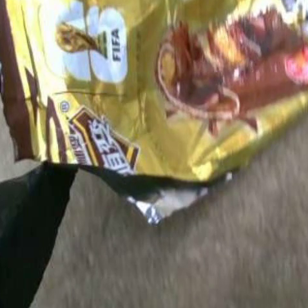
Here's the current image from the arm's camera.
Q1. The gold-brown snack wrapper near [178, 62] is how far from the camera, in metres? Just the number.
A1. 0.143

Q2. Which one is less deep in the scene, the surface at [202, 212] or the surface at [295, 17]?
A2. surface at [202, 212]

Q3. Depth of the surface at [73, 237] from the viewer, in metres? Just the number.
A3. 0.136

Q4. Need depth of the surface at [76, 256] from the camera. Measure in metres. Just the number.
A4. 0.133

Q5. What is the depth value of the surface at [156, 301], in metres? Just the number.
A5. 0.127

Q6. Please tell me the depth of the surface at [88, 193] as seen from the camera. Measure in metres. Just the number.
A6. 0.142

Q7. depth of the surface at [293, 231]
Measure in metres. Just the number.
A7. 0.135

